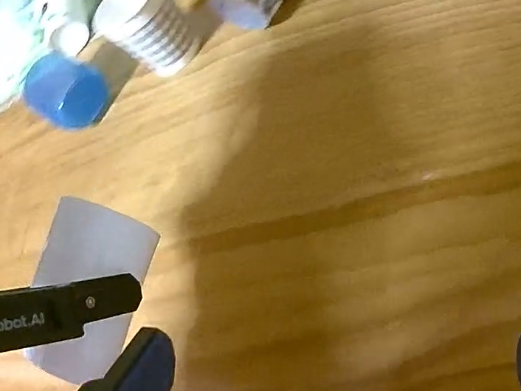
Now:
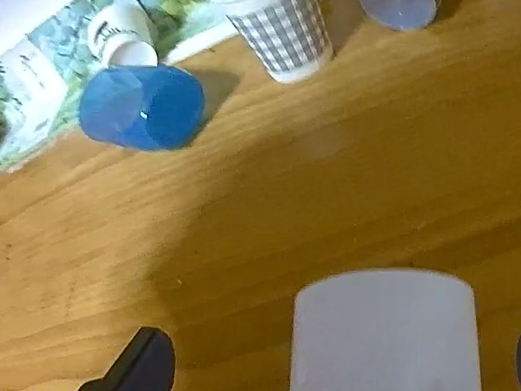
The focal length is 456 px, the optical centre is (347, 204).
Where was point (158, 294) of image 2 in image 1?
hidden
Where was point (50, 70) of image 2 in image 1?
[15, 29]
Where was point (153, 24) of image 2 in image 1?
out of view
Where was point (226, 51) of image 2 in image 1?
hidden
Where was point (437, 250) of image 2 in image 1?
[212, 235]
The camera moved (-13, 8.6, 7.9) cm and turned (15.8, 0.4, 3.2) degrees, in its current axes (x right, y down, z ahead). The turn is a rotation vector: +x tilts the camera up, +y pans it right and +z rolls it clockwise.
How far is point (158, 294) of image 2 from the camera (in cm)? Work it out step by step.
Same point in image 1: hidden, so can't triangulate
Depth by eye ≈ 24.2 cm
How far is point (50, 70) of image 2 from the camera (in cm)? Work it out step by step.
Same point in image 1: (15, 29)
Lens distortion: too large to triangulate
Depth by eye ≈ 47.5 cm
